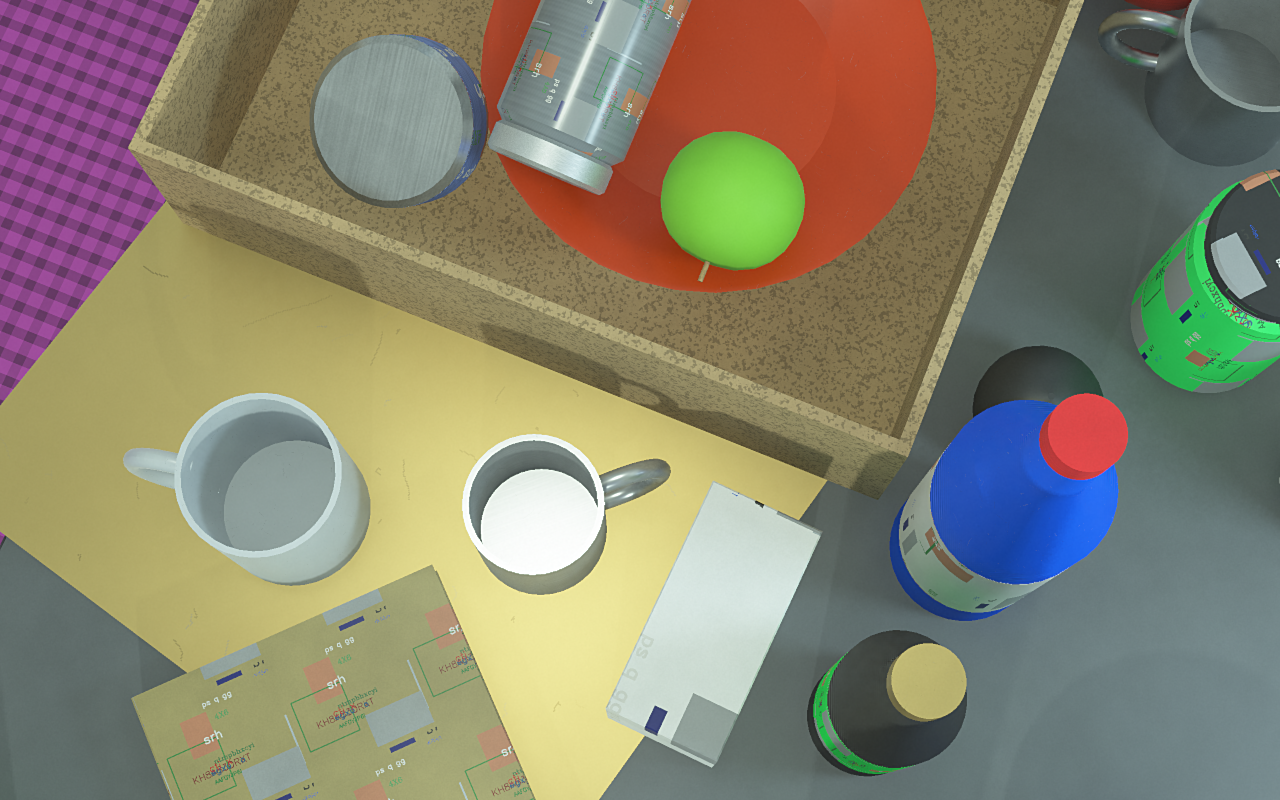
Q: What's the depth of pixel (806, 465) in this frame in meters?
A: 1.042 m
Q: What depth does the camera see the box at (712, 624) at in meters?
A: 0.963 m
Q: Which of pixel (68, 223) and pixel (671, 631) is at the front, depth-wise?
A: pixel (671, 631)
